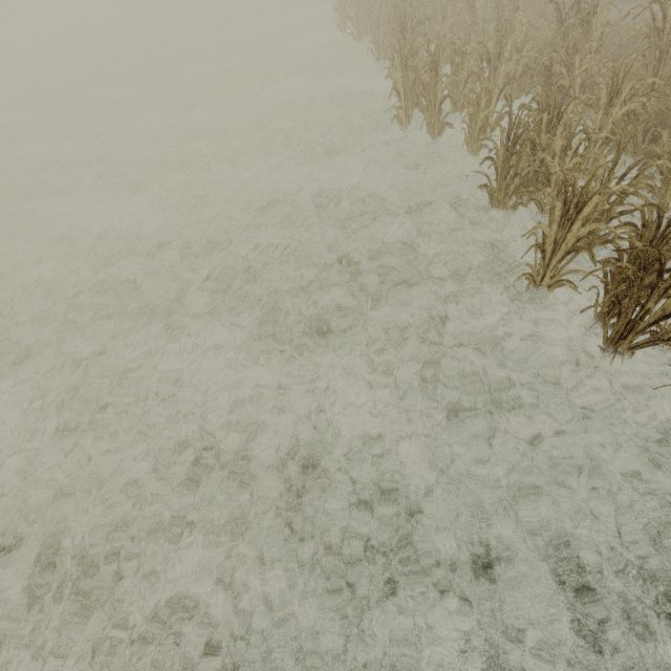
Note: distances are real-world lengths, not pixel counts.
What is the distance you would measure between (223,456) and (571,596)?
374 cm

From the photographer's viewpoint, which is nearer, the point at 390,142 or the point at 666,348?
the point at 666,348

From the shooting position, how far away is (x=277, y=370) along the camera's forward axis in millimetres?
4824

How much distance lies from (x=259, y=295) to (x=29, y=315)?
519 cm

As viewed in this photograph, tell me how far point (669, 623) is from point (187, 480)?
473cm

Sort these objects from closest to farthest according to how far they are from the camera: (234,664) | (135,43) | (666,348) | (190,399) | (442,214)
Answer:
1. (234,664)
2. (666,348)
3. (190,399)
4. (442,214)
5. (135,43)

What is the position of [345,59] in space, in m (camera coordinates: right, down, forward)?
(0.35, -9.79, 11.89)

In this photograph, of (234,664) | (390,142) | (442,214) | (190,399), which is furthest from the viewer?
(390,142)

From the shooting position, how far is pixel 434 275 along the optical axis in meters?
5.21

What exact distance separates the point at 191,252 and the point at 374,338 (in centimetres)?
460

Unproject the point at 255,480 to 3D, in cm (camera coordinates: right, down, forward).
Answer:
(-95, 172, 398)

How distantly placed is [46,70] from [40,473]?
33360 millimetres

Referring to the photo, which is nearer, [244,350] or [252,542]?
[252,542]

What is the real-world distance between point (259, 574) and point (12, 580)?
10.1ft

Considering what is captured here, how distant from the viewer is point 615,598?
9.05 feet

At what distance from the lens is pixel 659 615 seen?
2650 mm

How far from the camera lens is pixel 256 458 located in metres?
4.13

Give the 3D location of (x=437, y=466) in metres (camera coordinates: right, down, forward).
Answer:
(1.11, 1.41, 3.63)

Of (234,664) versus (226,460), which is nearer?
(234,664)

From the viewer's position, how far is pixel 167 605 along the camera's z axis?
344cm

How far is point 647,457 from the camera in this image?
128 inches

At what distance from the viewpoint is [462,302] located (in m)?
4.79

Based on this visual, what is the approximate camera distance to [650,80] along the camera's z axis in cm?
432
